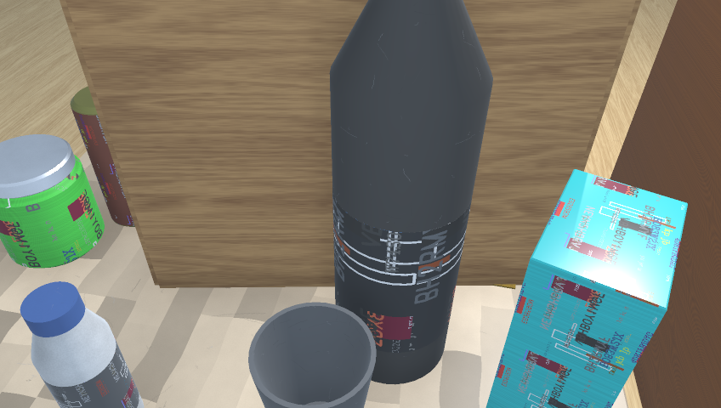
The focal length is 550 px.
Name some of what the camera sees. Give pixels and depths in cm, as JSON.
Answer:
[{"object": "box", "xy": [590, 296], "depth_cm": 28.1}, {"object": "jar", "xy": [46, 202], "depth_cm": 45.6}, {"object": "bottle", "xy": [76, 351], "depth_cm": 31.8}]

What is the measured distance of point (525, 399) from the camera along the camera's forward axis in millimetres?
353

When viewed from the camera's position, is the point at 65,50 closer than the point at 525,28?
No

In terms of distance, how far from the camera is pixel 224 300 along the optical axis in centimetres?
47.4

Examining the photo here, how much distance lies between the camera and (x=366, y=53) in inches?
10.58

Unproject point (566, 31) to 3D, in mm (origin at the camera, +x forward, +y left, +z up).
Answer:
(342, -128, 107)

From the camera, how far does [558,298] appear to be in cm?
29.3

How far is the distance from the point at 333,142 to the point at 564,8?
16.3cm

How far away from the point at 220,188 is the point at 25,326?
0.675 ft

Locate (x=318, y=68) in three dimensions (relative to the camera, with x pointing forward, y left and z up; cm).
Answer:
(35.4, 2.7, 8.7)

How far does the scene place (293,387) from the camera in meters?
0.379

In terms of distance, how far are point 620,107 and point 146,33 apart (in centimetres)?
220.0

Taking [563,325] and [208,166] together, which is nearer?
[563,325]

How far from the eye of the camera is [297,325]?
1.157 ft

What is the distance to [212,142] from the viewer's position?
0.388 meters

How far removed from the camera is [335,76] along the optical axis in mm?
287

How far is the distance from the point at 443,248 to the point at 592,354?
10.0 cm

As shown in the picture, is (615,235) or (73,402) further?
(73,402)
